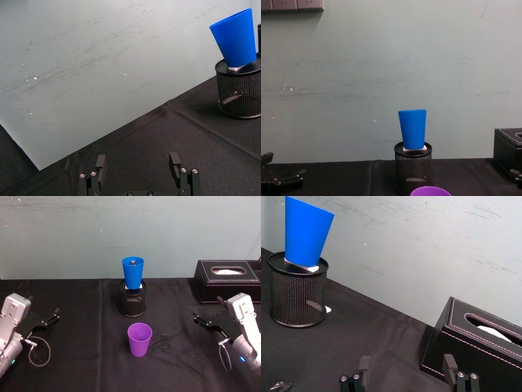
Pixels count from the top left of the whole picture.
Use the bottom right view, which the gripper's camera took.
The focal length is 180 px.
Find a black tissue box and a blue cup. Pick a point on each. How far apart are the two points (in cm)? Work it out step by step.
Black tissue box: at (489, 352), depth ~ 24.7 cm
Blue cup: at (306, 231), depth ~ 23.3 cm
Offset in the image plane ~ 29.5 cm
Depth offset = 24.7 - 23.3 = 1.4 cm
Total distance = sqrt(offset in the image plane**2 + depth offset**2) = sqrt(29.5**2 + 1.4**2) = 29.5 cm
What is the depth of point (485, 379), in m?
0.266
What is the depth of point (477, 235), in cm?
58.3
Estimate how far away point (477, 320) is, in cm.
31.9
